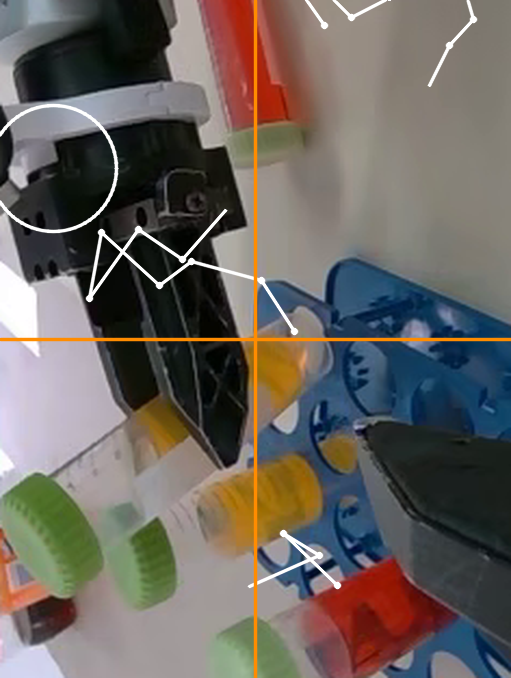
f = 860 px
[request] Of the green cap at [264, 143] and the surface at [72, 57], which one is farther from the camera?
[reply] the green cap at [264, 143]
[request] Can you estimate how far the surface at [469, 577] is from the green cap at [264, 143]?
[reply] approx. 30 cm
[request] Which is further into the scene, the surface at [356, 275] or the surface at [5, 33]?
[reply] the surface at [356, 275]
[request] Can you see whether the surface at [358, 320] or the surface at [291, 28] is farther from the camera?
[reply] the surface at [291, 28]
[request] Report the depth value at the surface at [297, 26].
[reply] approx. 36 cm
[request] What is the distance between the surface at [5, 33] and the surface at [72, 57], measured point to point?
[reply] approx. 2 cm
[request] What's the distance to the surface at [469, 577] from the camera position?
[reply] approx. 7 cm
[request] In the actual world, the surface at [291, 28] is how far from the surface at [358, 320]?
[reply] approx. 15 cm
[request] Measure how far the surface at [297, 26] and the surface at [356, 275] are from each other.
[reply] approx. 11 cm
